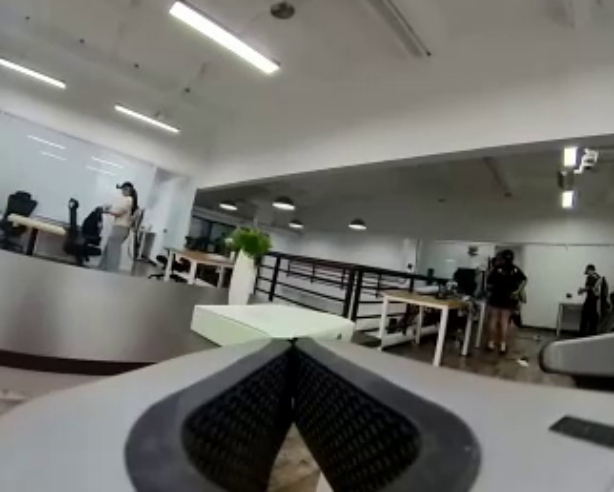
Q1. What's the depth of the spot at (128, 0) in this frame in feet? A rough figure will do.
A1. 8 feet

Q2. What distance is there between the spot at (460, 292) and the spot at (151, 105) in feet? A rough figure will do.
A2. 22 feet

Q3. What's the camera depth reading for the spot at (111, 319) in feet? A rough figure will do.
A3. 2 feet

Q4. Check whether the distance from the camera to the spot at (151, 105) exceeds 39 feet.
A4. no

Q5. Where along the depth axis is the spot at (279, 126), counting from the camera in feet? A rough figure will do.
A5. 15 feet

